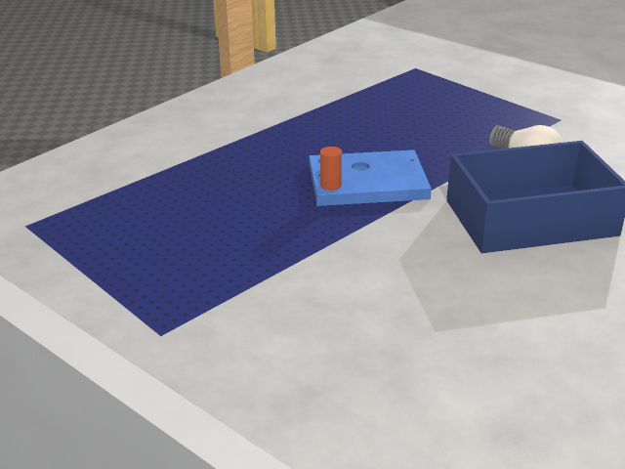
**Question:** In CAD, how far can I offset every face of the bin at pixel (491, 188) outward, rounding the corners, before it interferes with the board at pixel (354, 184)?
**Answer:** 1.8 centimetres

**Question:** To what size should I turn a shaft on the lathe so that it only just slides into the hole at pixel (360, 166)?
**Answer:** 2.1 centimetres

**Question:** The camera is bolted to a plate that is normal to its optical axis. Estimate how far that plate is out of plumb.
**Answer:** 33°

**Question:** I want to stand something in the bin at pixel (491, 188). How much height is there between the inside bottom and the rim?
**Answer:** 5.3 centimetres

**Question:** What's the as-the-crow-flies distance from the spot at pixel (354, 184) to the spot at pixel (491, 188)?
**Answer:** 15.1 centimetres

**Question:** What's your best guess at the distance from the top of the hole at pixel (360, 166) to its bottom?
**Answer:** 0.5 centimetres

